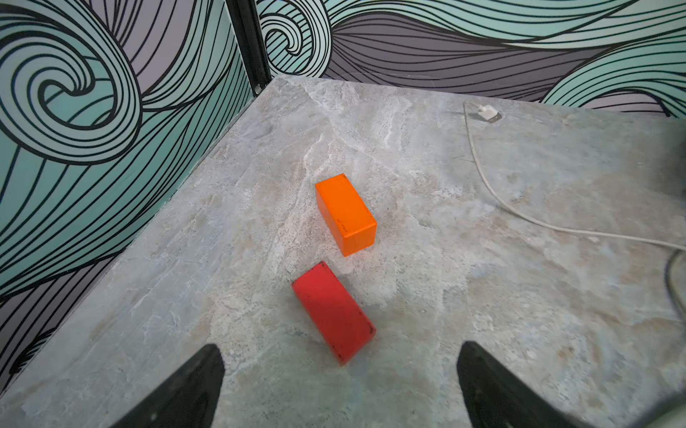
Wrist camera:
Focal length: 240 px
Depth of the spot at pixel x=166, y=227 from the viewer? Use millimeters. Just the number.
227
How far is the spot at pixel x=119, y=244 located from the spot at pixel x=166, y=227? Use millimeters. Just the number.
77
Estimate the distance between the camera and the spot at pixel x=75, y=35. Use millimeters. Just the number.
192
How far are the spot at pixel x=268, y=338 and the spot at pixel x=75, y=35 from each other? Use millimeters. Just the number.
272
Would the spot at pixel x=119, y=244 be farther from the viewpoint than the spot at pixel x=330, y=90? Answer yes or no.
no
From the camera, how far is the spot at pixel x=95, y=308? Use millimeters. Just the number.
185
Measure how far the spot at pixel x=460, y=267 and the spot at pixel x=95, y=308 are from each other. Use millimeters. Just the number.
287
